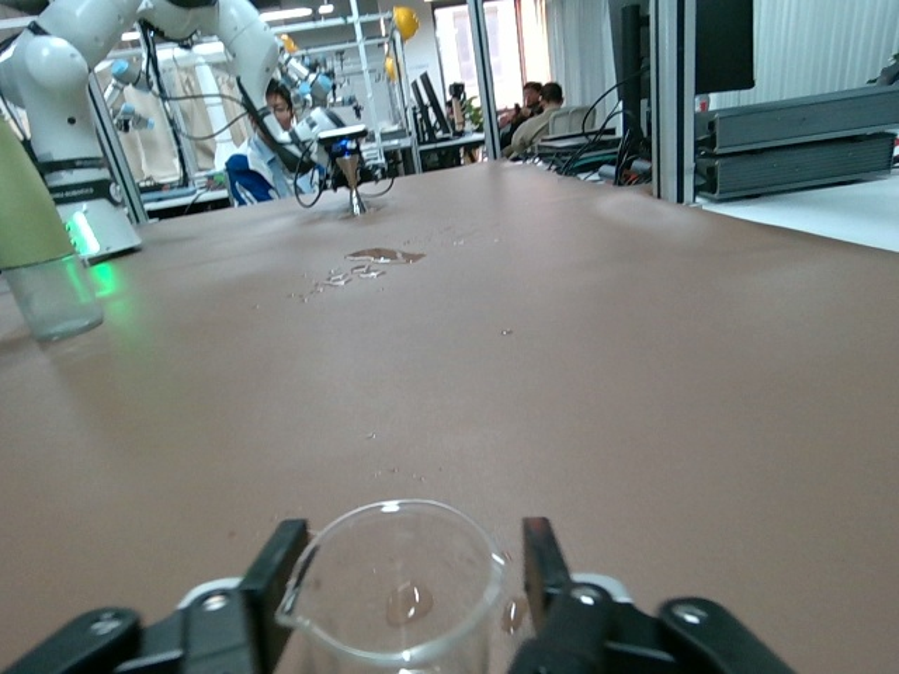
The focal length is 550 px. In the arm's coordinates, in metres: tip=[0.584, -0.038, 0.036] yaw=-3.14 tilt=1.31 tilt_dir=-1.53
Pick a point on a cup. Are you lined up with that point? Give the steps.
Cup: pixel (395, 590)
Going straight down, the gripper lands at: (438, 637)
Offset right in the image ≈ -0.017 m
Offset up in the image ≈ 0.023 m
Image right, in the arm's axes = (cos(yaw), sin(yaw)) = (cos(-3.14), sin(-3.14)) = (-1.000, -0.002)
Image up, in the arm's axes = (-sin(yaw), cos(yaw)) = (0.002, -1.000)
Move = offset right × image right + offset up × image up = -0.017 × (-1.000, -0.002) + 0.023 × (0.002, -1.000) = (0.017, -0.023) m
New position = tip + move = (0.584, -0.038) + (0.017, -0.023) = (0.601, -0.061) m
Length of the move = √(0.017² + (-0.023)²) = 0.029 m
Lined up (within 0.02 m)? 0.029 ≥ 0.02, so no
